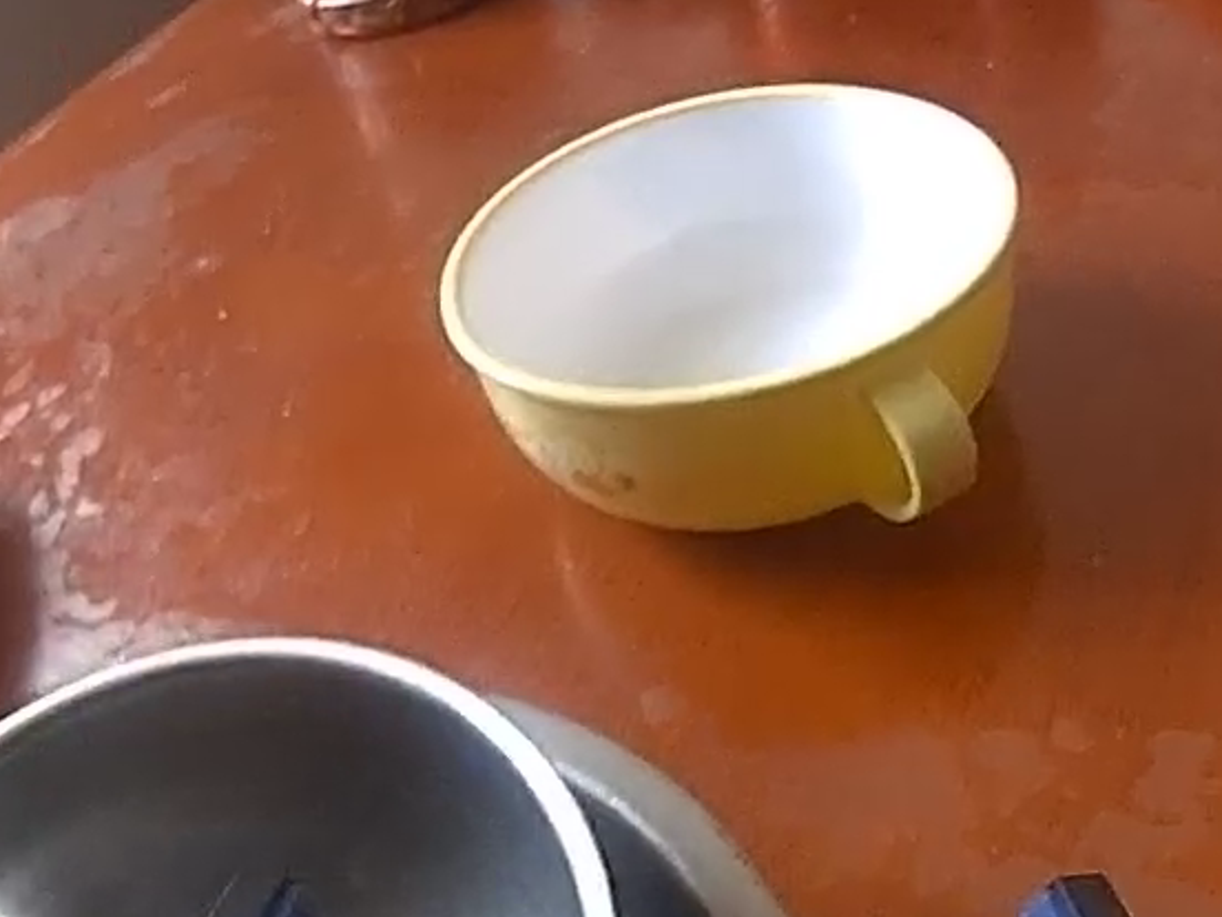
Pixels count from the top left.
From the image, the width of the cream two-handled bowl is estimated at 108mm.
